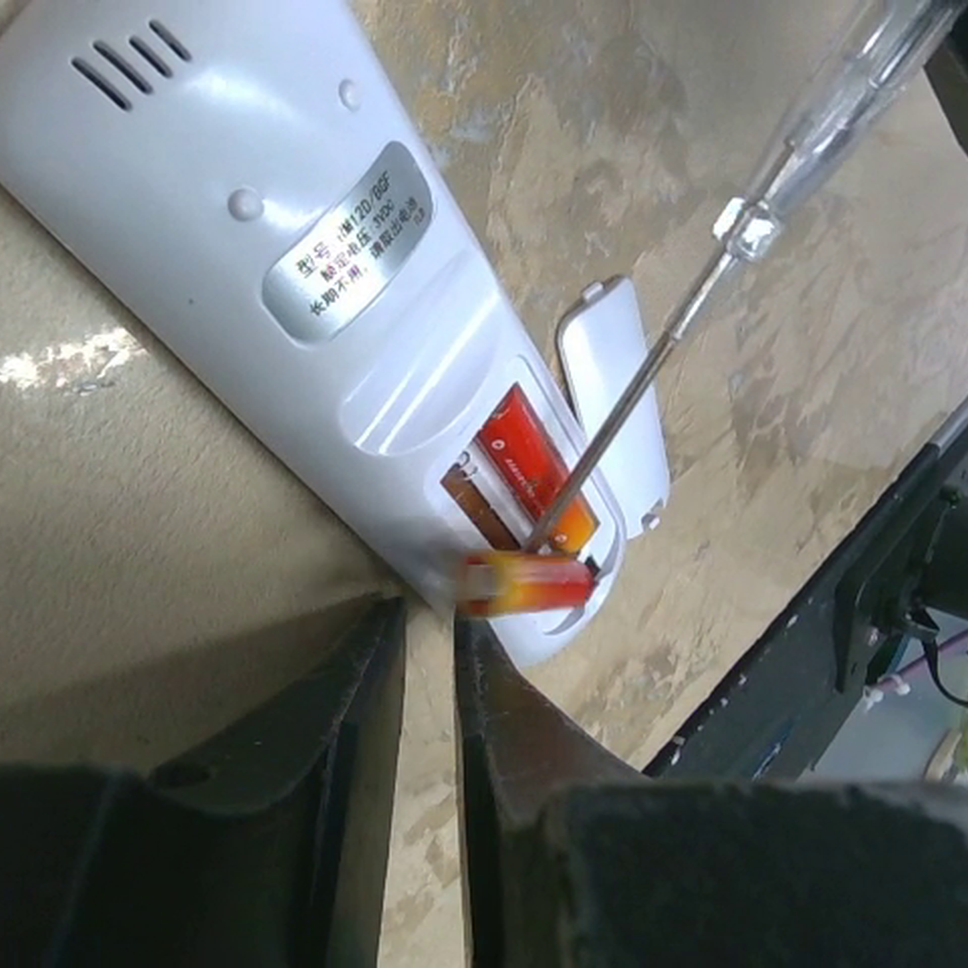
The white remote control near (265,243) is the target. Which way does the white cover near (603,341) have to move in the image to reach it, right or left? left
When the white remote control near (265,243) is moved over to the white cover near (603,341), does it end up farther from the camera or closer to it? farther
